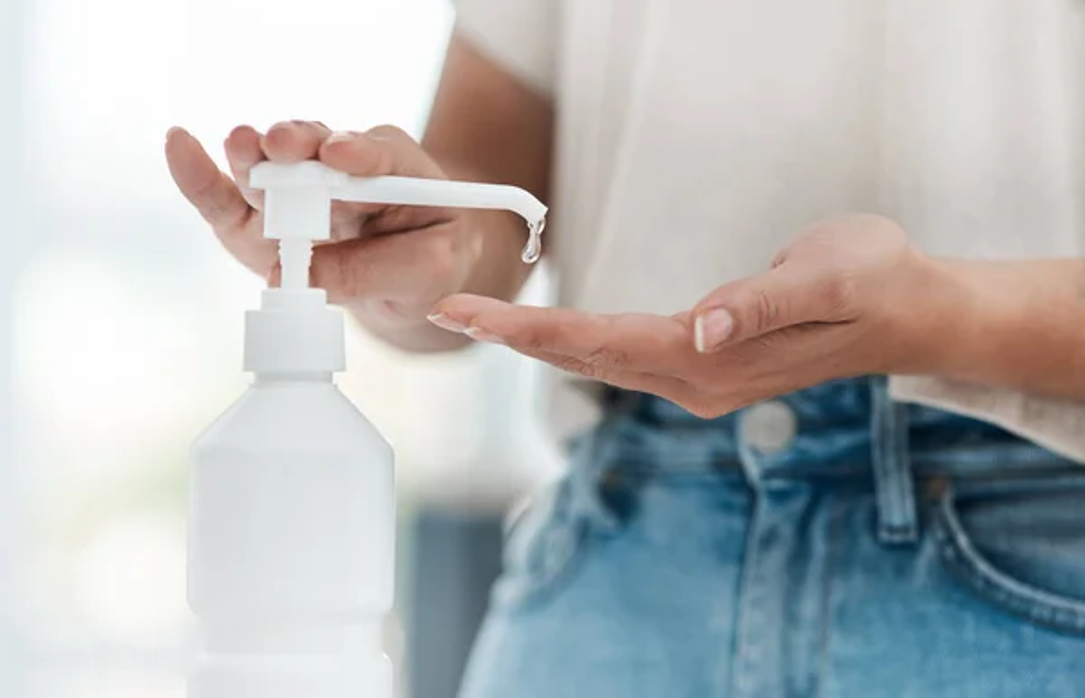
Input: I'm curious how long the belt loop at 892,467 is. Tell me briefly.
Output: 6.0cm, roughly.
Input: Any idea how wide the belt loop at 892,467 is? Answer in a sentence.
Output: I'd say 1.3cm.
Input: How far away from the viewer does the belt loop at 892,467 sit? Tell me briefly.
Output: Somewhere near 73.6cm.
